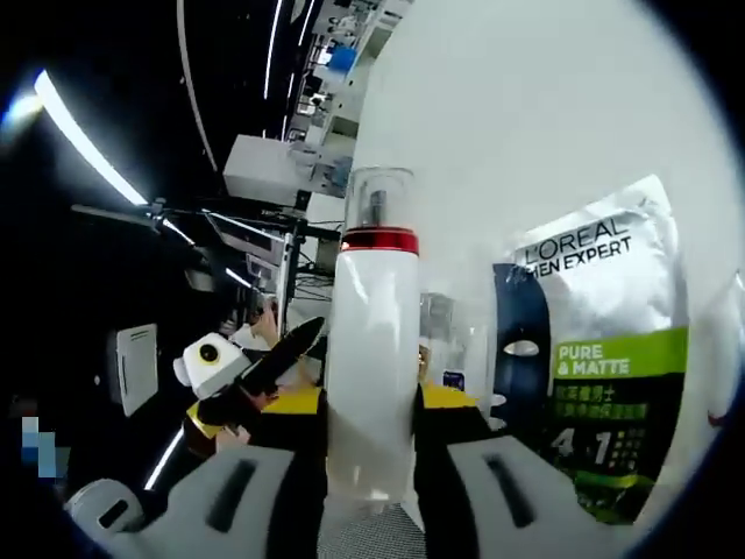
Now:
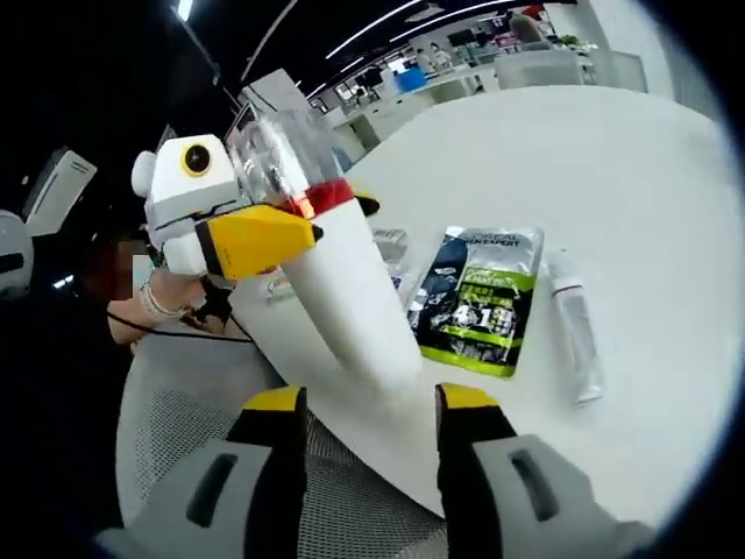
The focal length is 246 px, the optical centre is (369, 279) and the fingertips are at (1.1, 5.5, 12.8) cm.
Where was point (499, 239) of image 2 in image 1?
[592, 245]
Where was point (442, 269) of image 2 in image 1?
[516, 345]
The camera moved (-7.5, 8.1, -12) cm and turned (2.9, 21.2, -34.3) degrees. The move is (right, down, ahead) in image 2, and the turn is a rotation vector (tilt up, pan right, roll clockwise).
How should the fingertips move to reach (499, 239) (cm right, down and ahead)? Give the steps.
Same point in image 1: (592, 245)
Lens distortion: too large to triangulate
Depth ≈ 22.9 cm
Right of the camera ≈ 13.6 cm
Down from the camera ≈ -4.2 cm
Offset = (right, down, depth) - fingertips = (13.6, -4.2, 22.9) - (1.1, 5.5, 12.8) = (12.5, -9.7, 10.1) cm
Would closing now pinch that exact spot? no
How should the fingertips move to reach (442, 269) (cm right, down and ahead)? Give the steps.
Same point in image 1: (516, 345)
Lens distortion: too large to triangulate
Depth ≈ 24.9 cm
Right of the camera ≈ 7.6 cm
Down from the camera ≈ -1.0 cm
Offset = (right, down, depth) - fingertips = (7.6, -1.0, 24.9) - (1.1, 5.5, 12.8) = (6.5, -6.5, 12.1) cm
Would closing now pinch that exact spot? no
